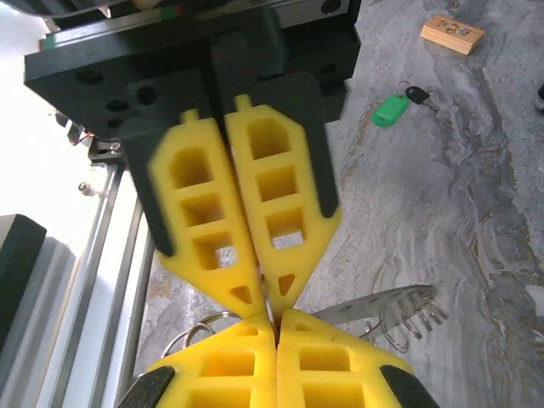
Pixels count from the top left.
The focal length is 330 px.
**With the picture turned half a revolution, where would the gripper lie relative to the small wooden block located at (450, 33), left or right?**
right

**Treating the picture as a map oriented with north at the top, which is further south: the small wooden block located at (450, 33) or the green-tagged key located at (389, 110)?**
the green-tagged key

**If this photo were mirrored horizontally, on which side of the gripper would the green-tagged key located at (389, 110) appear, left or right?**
left

